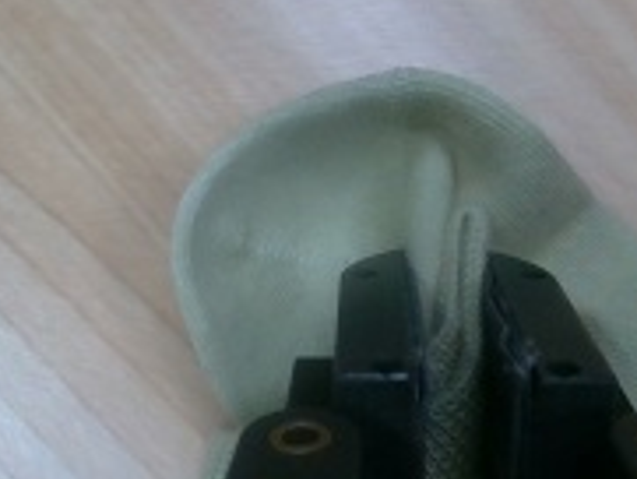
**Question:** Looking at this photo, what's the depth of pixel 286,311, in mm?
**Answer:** Around 93 mm.

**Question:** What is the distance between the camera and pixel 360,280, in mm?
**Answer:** 87 mm from the camera.

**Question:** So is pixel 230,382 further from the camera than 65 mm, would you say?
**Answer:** yep

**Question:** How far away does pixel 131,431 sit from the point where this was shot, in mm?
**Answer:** 113 mm.

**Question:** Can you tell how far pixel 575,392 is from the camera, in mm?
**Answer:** Maybe 67 mm.

